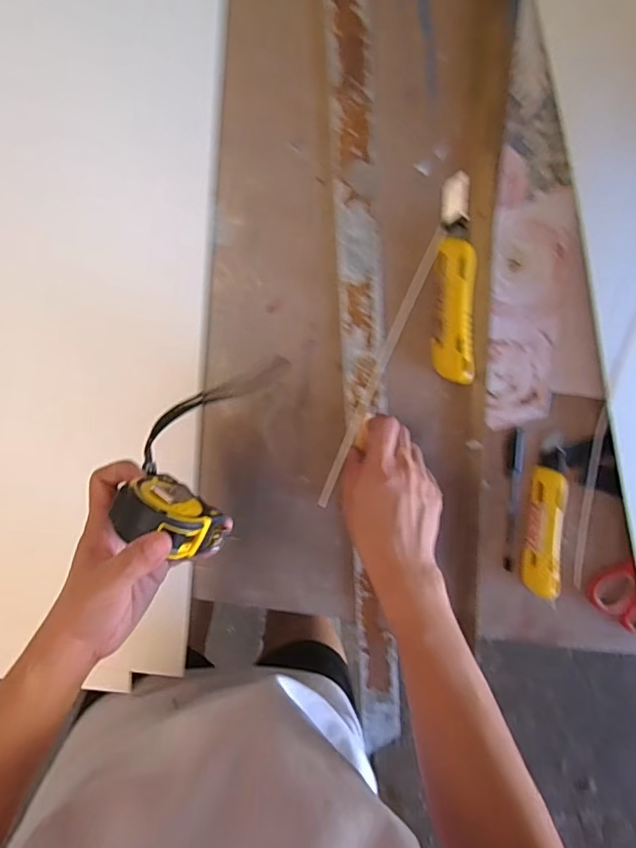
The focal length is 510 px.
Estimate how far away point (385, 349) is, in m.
0.489
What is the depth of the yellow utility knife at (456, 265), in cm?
47.1
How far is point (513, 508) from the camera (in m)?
0.503
